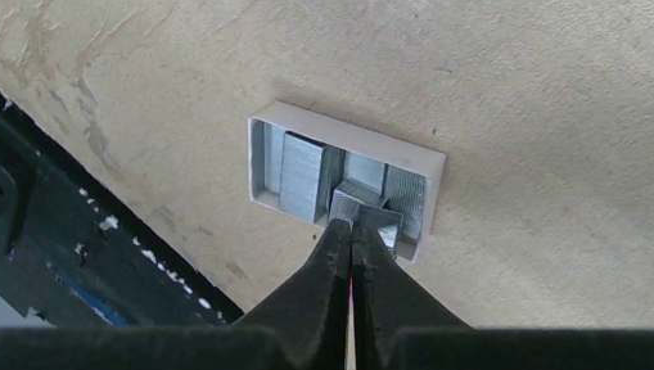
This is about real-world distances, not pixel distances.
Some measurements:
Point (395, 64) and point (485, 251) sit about 2 in from each other.
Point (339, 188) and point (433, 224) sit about 1 in from each other.
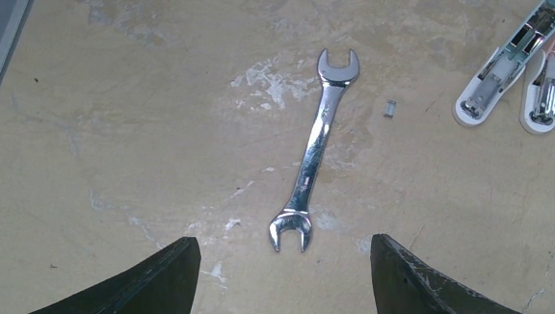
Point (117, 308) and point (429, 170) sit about 11 in from each other.
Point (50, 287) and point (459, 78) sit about 14 in from each other.
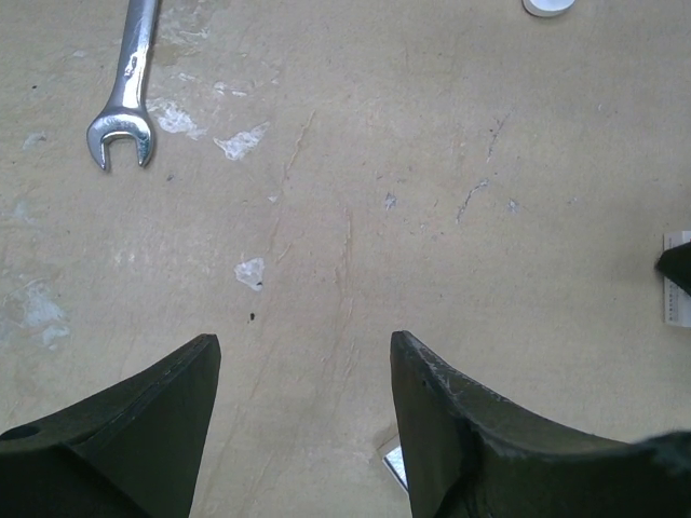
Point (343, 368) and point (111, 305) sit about 5 in from each other.
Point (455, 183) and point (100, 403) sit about 9 in from each other.
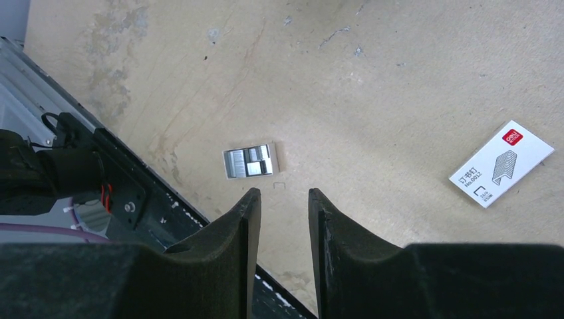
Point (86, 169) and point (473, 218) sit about 16 in from each other.
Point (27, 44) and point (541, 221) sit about 27 in from each other.
